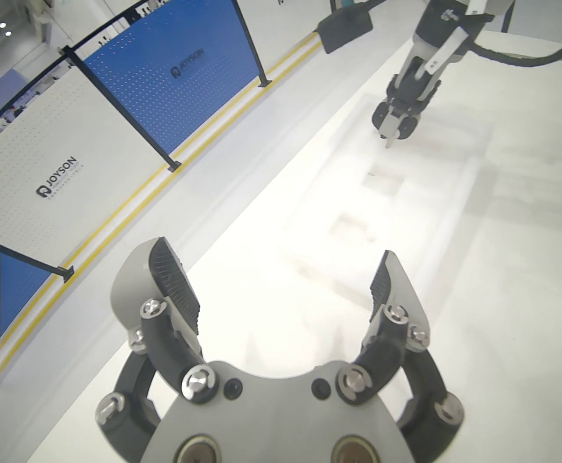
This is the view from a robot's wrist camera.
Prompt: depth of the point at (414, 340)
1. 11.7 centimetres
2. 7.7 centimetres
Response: 2

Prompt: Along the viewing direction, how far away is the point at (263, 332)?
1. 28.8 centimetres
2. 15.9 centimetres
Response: 1

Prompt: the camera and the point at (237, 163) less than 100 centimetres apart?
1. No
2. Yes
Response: 1

